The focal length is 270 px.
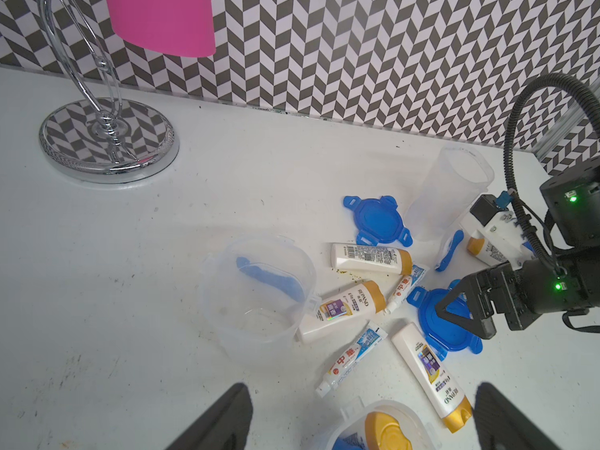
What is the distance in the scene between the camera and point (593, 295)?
191 millimetres

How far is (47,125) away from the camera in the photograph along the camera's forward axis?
1.422 ft

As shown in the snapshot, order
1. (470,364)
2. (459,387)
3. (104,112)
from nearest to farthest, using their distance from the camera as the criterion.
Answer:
(459,387)
(470,364)
(104,112)

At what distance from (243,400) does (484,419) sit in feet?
0.246

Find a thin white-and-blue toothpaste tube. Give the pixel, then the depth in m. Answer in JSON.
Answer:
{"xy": [350, 357], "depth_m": 0.301}

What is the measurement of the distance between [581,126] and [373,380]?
83.8 cm

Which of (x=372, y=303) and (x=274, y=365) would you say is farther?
(x=372, y=303)

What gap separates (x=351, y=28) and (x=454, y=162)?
0.988 ft

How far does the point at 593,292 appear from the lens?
0.629 ft

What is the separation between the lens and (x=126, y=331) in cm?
31.1

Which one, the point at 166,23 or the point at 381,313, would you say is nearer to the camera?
the point at 166,23

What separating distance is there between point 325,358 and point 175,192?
299 mm

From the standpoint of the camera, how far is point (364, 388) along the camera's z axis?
0.297 meters

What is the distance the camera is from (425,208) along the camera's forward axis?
0.390 m

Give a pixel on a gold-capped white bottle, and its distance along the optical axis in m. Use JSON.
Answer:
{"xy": [389, 436], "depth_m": 0.173}

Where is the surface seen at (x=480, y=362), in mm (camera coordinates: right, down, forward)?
(250, 179, 325)

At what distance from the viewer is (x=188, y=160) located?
0.458m

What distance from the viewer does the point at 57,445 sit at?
0.257 meters

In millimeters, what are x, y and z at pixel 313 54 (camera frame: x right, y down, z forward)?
(33, -293, 513)
